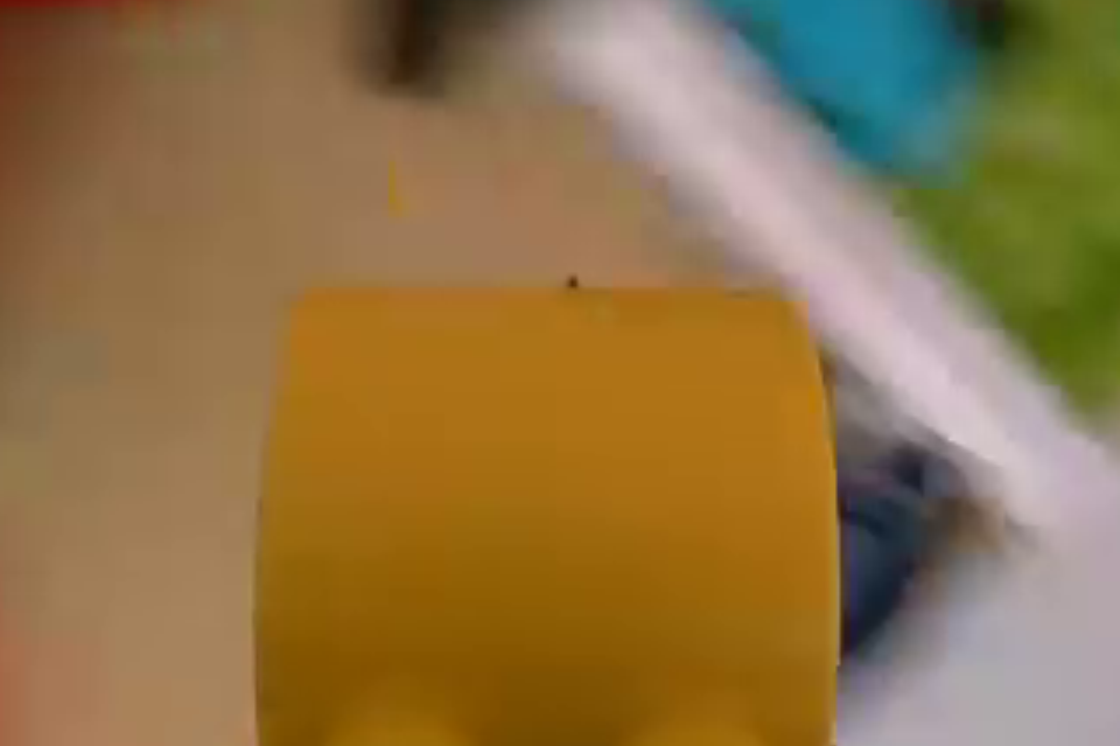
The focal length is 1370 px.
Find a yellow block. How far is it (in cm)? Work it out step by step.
Pixel: (551, 506)
Opposite edges: (260, 730), (831, 730)
Size in the image = 831 − 260 = 571 px
Real size ≈ 3.2 cm
Depth = focal length × real size ÷ size in the image = 1370 × 3.2 ÷ 571 = 7.7 cm
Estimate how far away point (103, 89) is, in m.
0.193
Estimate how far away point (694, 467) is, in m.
0.077
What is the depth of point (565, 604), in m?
0.075
